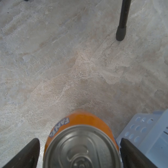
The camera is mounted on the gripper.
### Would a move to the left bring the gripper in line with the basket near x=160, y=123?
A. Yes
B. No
B.

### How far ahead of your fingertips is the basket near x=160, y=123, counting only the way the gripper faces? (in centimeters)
1.1 cm

